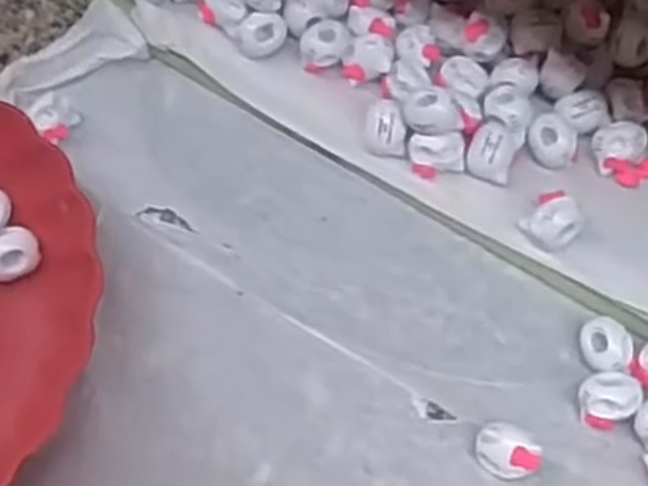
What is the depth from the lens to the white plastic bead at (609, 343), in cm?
42.5
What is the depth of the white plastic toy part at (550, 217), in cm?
43.8
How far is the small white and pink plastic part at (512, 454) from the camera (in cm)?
39.9
